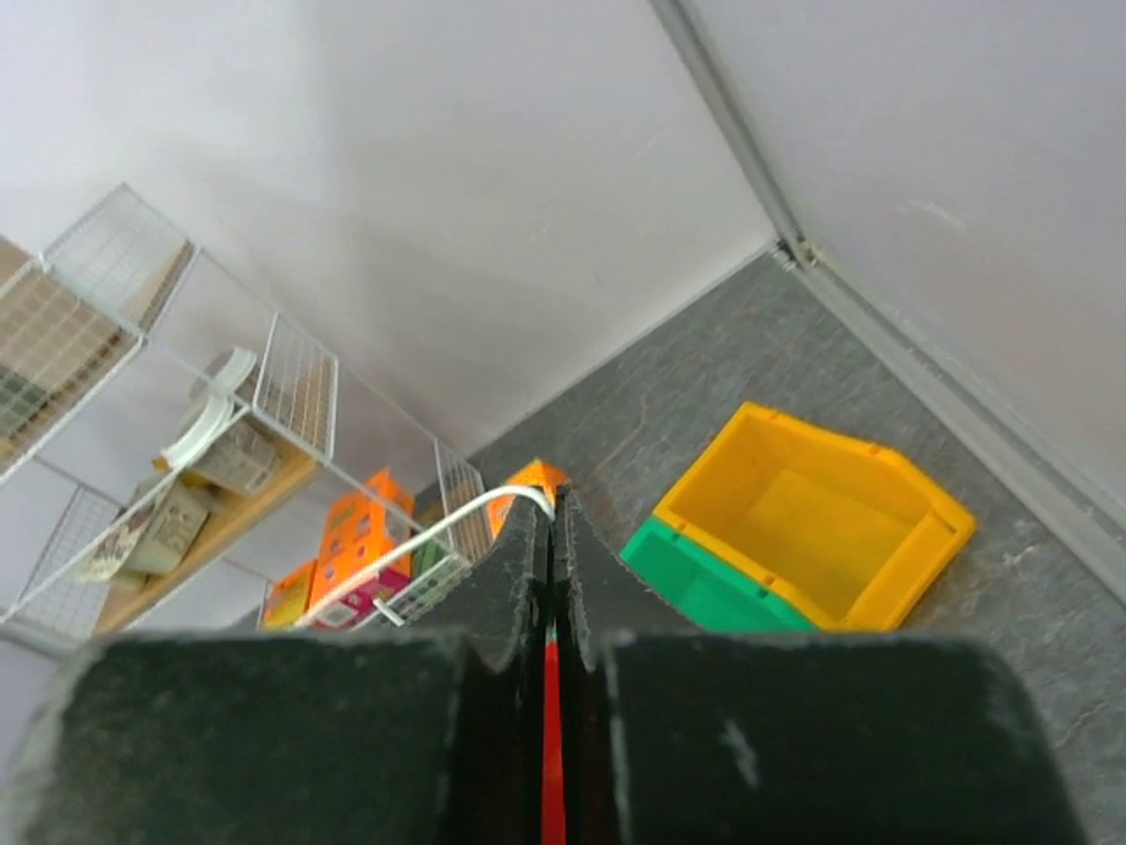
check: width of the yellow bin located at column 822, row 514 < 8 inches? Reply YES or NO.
YES.
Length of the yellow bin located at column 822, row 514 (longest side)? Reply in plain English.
About 7.1 inches.
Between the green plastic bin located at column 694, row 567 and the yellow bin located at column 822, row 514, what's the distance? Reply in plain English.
Close to 4.4 inches.
